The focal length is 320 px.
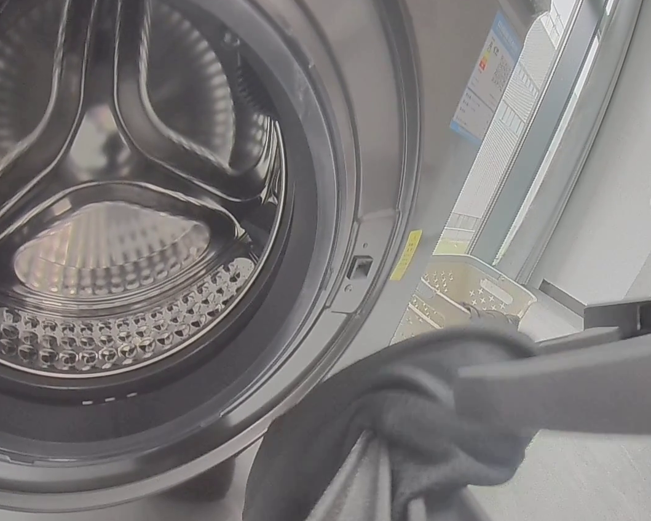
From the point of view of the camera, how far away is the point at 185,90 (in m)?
0.380

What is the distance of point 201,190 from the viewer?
47.4 centimetres

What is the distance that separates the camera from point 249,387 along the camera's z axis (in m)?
0.268

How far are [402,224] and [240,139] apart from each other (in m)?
0.324

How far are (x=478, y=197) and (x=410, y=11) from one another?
5.776 ft

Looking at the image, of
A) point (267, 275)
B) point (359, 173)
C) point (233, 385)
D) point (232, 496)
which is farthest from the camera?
point (232, 496)

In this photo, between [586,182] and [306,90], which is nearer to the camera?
[306,90]

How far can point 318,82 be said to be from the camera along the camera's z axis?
0.168 metres

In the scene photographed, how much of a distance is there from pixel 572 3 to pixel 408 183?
2.060 meters

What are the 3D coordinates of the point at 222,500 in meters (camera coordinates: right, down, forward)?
(-0.138, 0.290, 0.336)

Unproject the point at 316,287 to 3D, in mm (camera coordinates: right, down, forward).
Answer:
(-8, 22, 257)

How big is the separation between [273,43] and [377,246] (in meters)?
0.180

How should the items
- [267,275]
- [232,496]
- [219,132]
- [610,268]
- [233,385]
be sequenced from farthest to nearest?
[610,268], [219,132], [232,496], [267,275], [233,385]

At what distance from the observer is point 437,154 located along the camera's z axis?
249mm

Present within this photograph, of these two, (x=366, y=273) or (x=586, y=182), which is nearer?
(x=366, y=273)

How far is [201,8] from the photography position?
0.118 meters

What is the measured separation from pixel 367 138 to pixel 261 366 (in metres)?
0.202

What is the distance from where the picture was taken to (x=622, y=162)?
1.373 meters

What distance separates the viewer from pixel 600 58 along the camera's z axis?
1.219m

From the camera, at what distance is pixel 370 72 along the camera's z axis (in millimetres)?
182

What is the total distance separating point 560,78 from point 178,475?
7.019 ft

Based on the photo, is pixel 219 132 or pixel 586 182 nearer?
pixel 219 132

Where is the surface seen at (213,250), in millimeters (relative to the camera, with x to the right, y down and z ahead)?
(-189, -16, 539)
